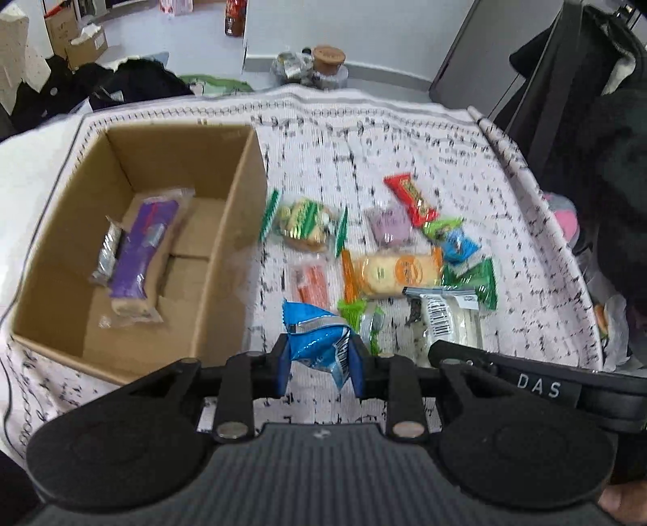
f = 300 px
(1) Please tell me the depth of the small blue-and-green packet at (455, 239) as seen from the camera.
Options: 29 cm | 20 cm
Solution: 29 cm
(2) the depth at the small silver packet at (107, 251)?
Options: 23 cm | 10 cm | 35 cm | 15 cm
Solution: 23 cm
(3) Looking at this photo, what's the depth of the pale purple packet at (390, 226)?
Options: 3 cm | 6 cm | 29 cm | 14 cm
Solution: 29 cm
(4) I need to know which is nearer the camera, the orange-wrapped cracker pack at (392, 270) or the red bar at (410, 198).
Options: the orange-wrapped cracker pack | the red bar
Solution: the orange-wrapped cracker pack
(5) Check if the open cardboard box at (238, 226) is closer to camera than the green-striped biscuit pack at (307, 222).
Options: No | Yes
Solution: Yes
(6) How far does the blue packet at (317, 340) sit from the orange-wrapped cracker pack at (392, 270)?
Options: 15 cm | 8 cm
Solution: 15 cm
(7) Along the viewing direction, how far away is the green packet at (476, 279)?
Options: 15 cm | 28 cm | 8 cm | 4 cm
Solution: 28 cm
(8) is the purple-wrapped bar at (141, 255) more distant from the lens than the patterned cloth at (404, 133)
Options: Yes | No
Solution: No
